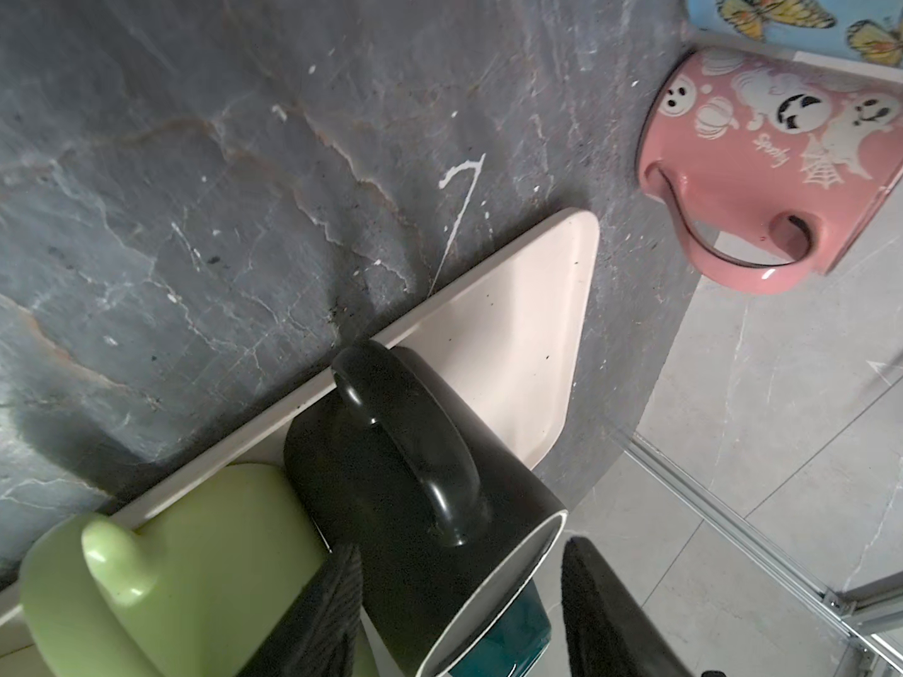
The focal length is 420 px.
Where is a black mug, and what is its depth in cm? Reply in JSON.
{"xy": [478, 505], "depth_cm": 13.0}
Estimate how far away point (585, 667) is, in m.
0.07
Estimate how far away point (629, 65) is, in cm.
21.6
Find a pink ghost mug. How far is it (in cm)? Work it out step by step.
Pixel: (781, 148)
Edge pixels: (761, 293), (808, 66)
Apparent size = sqrt((808 - 761)^2 + (293 - 66)^2) = 232 px
Physical size ≈ 10.9 cm
Distance = focal length * physical size / apparent size = 420 * 10.9 / 232 = 19.7 cm
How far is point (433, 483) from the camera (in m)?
0.12
